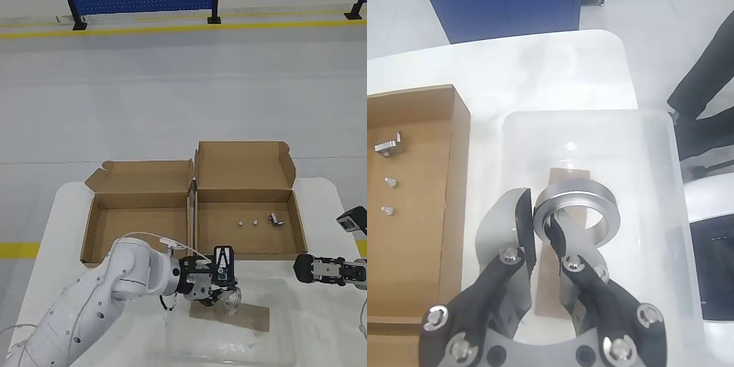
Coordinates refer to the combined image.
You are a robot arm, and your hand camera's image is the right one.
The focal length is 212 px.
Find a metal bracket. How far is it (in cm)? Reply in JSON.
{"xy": [390, 145], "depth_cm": 33.2}
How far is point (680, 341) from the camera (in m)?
0.254
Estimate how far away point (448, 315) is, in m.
0.072
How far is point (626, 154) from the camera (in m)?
0.329
